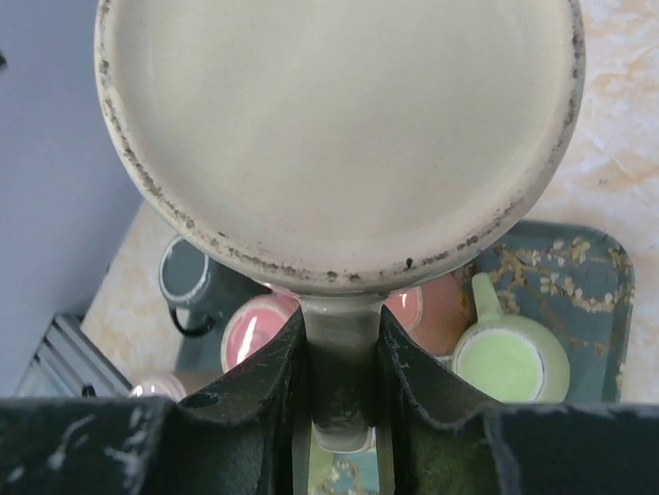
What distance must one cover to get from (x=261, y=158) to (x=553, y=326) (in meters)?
0.346

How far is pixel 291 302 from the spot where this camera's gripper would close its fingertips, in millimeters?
209

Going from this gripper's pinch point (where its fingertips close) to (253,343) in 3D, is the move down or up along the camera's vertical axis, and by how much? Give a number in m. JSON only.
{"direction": "down", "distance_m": 0.055}

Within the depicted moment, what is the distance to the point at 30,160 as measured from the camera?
0.597 metres

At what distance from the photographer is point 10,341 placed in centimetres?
67.2

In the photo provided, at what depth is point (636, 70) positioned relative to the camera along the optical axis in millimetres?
369

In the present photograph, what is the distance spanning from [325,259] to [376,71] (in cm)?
3.5

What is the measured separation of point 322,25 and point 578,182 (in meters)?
0.365

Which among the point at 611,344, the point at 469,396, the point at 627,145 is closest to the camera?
the point at 469,396

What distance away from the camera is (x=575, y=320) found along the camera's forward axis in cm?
34.7

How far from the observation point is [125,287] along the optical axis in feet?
2.114

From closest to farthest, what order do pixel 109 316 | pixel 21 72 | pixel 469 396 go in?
pixel 469 396 → pixel 21 72 → pixel 109 316

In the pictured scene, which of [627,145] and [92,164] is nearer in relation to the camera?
[627,145]

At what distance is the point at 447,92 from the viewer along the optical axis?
79 millimetres

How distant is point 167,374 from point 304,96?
379mm

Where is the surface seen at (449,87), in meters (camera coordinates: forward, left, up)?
(0.079, -0.022, 0.029)

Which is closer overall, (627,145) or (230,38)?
(230,38)

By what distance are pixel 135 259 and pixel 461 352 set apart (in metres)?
0.512

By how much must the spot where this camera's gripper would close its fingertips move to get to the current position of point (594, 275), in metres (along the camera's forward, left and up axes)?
(0.198, -0.210, -0.002)

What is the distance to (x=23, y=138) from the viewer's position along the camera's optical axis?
581 millimetres

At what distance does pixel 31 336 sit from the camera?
69.2cm

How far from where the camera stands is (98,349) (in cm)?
64.4

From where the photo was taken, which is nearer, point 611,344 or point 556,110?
point 556,110

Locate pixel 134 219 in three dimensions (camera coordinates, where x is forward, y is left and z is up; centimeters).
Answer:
(73.9, 31.4, 4.6)

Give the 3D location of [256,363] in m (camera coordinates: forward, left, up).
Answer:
(0.094, 0.015, -0.024)

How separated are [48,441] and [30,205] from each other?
70.2 centimetres

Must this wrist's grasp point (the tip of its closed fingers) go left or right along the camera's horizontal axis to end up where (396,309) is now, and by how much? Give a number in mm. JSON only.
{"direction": "right", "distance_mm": 42}
